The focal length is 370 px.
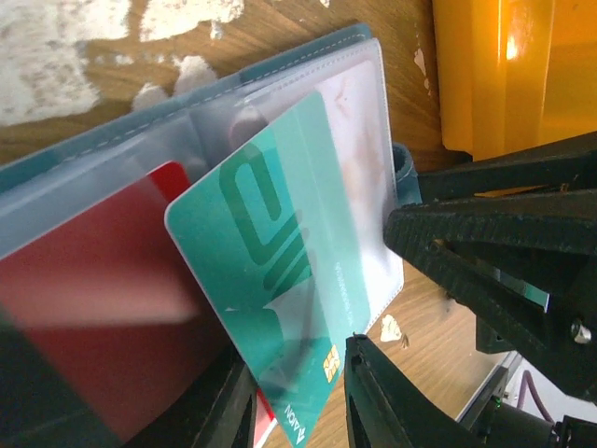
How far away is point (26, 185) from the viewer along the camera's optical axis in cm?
5.5

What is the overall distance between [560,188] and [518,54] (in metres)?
0.050

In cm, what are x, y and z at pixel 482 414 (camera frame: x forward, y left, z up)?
(38.6, -19.8, -19.9)

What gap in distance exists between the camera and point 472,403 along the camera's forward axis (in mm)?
381

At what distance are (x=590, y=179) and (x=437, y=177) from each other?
1.91 inches

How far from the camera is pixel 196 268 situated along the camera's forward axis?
65 millimetres

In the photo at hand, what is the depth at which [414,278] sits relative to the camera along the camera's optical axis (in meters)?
0.194

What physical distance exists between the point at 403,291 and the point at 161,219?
0.147 metres

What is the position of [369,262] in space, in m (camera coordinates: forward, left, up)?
(0.126, -0.025, -0.012)

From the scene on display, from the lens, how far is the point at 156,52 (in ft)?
0.234

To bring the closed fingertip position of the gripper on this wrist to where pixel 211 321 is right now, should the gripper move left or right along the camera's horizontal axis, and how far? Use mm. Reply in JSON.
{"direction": "left", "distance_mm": 20}

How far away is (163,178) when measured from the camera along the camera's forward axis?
0.067 metres

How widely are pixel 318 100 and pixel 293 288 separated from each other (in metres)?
0.047

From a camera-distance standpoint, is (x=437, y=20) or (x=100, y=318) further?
(x=437, y=20)

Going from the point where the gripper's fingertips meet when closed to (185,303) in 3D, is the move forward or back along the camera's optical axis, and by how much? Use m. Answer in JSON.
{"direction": "back", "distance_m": 0.020}

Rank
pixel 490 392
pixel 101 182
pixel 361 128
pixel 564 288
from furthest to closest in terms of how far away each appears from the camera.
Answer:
1. pixel 490 392
2. pixel 564 288
3. pixel 361 128
4. pixel 101 182

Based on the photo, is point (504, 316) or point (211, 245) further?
point (504, 316)

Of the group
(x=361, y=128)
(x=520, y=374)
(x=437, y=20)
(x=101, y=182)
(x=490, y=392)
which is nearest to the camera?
(x=101, y=182)

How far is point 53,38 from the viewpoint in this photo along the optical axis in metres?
0.059

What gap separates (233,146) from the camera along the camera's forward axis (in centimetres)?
7.7

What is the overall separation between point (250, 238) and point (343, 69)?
5.4 cm

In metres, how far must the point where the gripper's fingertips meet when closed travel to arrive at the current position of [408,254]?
0.055

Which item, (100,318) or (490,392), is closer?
(100,318)

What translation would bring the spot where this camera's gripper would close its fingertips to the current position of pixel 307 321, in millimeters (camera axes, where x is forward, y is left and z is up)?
(4, -2, 9)

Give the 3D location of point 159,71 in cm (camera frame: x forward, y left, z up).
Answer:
(7.3, 2.8, 3.1)

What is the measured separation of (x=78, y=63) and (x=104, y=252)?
0.107 feet

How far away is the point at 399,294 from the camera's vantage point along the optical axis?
183 millimetres
